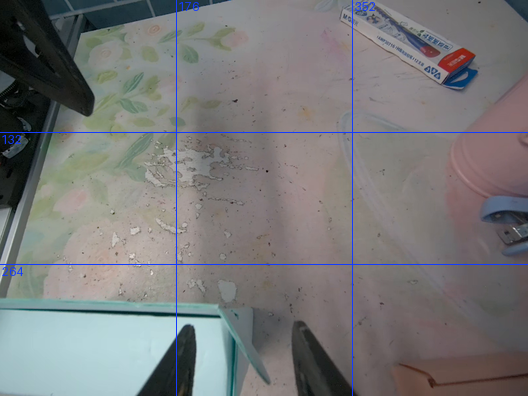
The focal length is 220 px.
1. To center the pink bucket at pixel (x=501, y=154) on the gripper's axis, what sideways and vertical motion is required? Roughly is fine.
To center the pink bucket at pixel (x=501, y=154) on the tool axis, the gripper moves 24 centimetres right and 4 centimetres up.
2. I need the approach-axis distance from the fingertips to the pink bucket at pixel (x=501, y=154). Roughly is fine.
Moving straight along its axis, the tool tip reaches the level of the pink bucket at pixel (x=501, y=154) after 13 centimetres.
